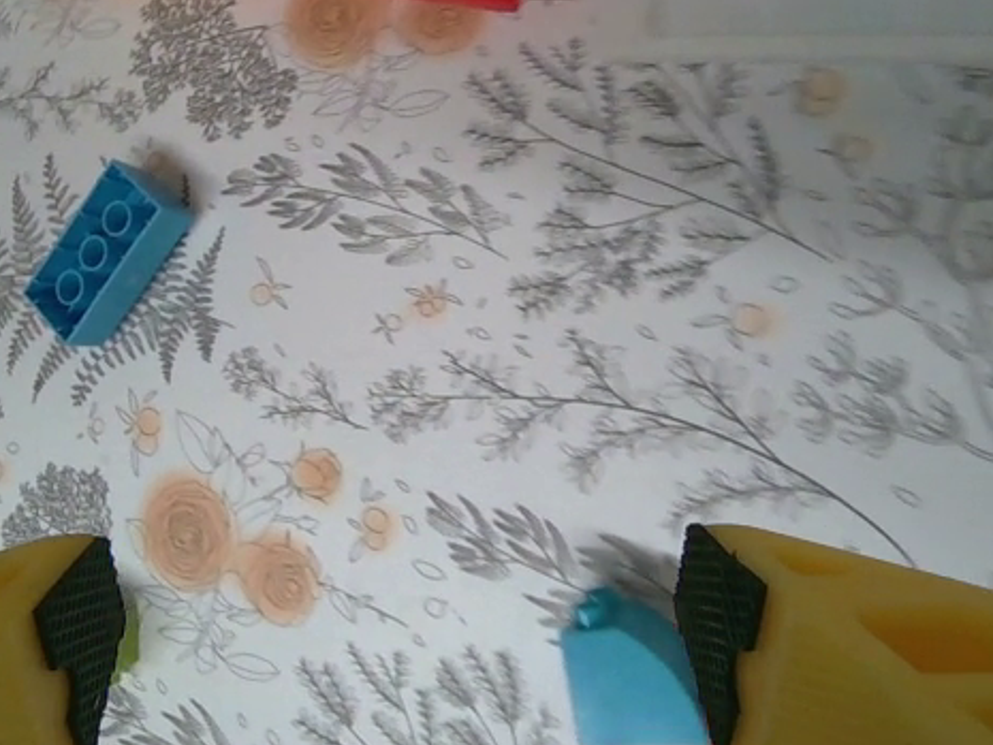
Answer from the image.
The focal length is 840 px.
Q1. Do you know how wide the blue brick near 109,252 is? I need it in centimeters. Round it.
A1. A grasp on the blue brick near 109,252 requires a jaw opening of about 4 centimeters.

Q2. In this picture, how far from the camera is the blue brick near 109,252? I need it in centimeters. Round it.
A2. The blue brick near 109,252 has a depth from the camera of 30 centimeters.

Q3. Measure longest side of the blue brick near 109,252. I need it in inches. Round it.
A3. In the real world, the longest dimension of the blue brick near 109,252 is about 3 inches.

